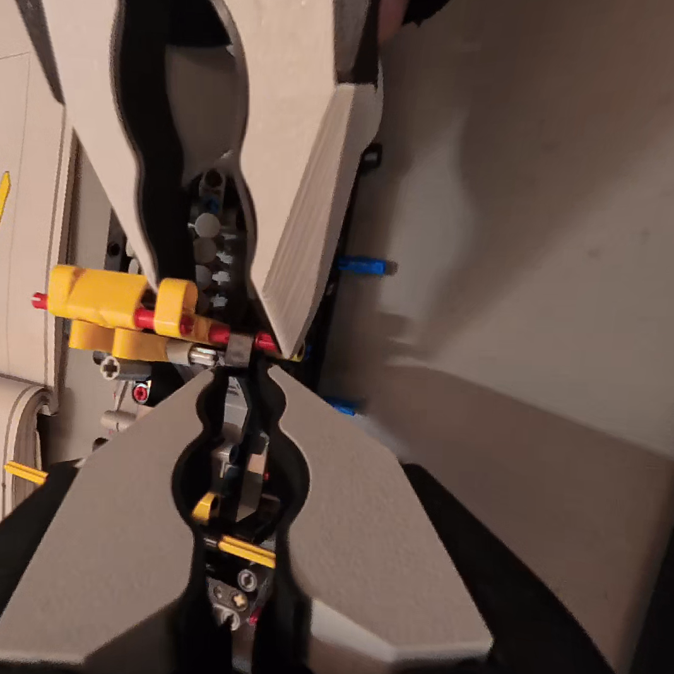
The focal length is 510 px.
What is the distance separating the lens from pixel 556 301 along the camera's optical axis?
17.0 centimetres

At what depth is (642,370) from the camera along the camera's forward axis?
162mm

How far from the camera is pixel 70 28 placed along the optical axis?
116mm

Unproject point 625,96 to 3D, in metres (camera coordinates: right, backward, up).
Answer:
(0.075, -0.171, 0.063)

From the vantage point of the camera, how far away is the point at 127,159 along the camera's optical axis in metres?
0.122

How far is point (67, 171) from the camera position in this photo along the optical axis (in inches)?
8.72

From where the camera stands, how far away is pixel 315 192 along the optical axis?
0.362 ft

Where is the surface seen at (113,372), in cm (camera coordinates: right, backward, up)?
(-7.2, -14.9, -1.2)

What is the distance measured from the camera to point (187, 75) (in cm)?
14.0

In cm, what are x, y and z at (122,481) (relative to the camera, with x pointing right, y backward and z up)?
(-3.9, -8.2, -2.6)

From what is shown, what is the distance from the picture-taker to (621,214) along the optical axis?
16.8 cm

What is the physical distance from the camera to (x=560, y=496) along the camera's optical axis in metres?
0.163
